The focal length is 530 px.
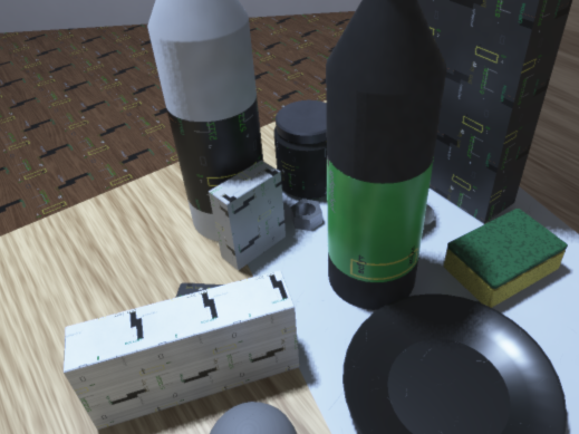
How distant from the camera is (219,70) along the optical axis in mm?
446

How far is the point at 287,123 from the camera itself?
0.577 m

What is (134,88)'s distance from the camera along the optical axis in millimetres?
2741

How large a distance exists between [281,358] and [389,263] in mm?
122

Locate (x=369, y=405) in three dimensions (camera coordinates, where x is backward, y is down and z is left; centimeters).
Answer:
(-42.3, 14.8, -6.3)

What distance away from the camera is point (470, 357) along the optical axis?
1.500 ft

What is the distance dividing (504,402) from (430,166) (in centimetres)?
19.8

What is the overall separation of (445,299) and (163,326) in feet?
0.824

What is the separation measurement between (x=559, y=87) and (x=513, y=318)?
1.689 ft

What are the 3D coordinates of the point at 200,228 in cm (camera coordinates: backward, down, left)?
(-58.4, 1.2, 9.8)

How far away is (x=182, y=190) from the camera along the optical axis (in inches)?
25.67

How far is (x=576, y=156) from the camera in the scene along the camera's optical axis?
86.4 centimetres

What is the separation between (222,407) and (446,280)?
0.244m

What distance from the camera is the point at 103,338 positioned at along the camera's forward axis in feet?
1.302

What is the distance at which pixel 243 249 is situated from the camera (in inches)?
21.21

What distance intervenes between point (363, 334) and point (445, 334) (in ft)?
0.249

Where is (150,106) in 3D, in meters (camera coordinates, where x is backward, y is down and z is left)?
(-2.598, -0.547, 0.690)

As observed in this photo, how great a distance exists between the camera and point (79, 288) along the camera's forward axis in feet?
1.791
